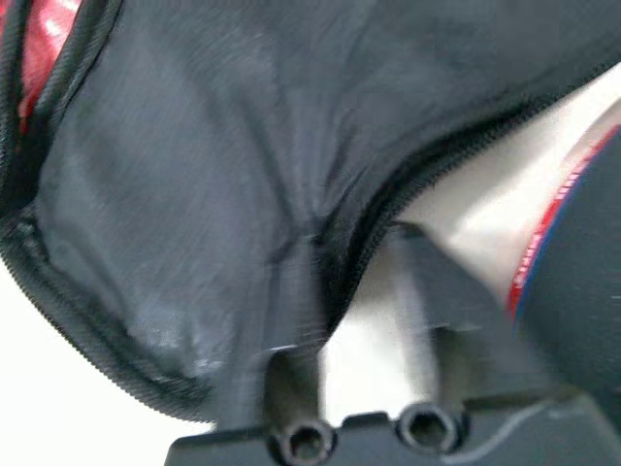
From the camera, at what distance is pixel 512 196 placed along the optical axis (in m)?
0.115

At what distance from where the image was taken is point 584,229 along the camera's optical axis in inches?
4.24

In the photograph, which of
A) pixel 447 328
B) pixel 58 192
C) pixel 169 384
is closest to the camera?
pixel 447 328

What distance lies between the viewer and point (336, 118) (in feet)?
0.354

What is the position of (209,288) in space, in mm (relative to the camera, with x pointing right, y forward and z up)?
(-27, 108, -16)

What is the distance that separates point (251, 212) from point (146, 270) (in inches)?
1.58

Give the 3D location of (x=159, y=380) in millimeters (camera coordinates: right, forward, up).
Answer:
(-40, 104, -40)

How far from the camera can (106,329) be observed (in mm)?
108

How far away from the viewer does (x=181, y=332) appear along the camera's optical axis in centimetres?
10.7

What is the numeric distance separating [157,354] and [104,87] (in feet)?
0.334

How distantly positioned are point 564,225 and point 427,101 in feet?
0.174

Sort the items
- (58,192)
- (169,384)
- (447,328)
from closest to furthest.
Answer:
(447,328)
(169,384)
(58,192)

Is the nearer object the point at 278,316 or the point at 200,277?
the point at 278,316

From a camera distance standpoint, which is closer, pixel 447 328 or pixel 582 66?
pixel 447 328

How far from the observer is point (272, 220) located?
0.103 m

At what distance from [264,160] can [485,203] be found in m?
0.067

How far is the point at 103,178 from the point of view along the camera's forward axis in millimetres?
134

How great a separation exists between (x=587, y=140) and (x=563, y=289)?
0.046 meters

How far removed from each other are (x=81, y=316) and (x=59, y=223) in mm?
44

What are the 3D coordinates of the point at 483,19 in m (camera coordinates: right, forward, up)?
(0.056, 0.118, 0.067)

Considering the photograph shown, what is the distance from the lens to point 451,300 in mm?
68

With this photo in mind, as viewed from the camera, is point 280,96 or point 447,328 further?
point 280,96

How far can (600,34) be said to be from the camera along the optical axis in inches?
4.33
